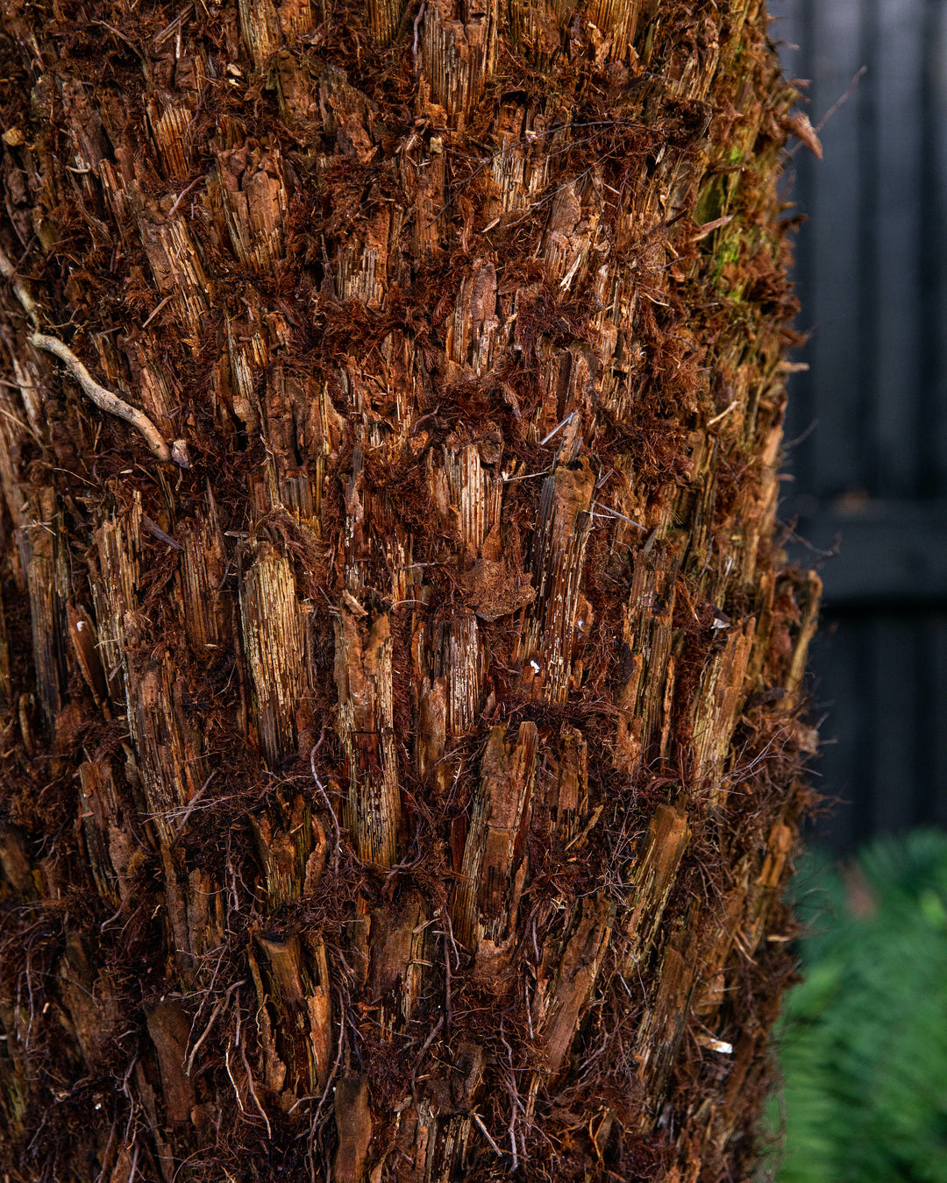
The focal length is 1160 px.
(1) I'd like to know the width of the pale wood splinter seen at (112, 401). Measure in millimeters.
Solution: 7 millimeters
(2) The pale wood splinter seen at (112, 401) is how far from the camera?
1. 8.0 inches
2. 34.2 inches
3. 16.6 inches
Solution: 3
